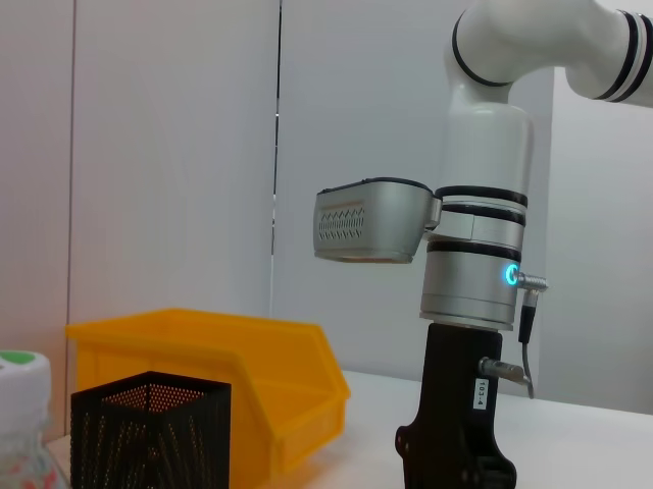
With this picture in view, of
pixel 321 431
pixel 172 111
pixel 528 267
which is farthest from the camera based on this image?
pixel 528 267

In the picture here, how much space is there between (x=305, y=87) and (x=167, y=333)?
0.461 meters

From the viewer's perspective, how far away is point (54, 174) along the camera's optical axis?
1.904 feet

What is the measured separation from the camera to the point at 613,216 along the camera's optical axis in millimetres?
1763

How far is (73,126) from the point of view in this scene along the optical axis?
1.966 ft

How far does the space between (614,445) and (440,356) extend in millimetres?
347

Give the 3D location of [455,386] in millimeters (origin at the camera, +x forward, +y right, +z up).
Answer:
(395, 86, -89)

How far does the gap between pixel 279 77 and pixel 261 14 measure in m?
0.094

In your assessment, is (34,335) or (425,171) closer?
(34,335)

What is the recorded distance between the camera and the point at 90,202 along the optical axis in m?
0.622

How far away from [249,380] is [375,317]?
0.463m

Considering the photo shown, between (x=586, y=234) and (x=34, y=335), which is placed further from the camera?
(x=586, y=234)

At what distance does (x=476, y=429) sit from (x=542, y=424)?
35.0cm

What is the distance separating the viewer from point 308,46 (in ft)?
3.062

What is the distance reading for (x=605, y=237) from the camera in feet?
5.842

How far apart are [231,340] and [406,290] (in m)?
0.344

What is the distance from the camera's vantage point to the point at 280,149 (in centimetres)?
95.5

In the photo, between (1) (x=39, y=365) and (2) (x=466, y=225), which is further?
(2) (x=466, y=225)

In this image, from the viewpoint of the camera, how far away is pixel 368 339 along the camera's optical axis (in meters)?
0.907

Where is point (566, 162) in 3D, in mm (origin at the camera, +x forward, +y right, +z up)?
(1764, 696, 238)

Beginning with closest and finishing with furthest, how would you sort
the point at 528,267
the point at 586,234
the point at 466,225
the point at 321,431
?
1. the point at 466,225
2. the point at 321,431
3. the point at 528,267
4. the point at 586,234

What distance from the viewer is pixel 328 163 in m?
0.925

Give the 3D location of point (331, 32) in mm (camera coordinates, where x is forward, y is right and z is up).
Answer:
(919, 17, 317)
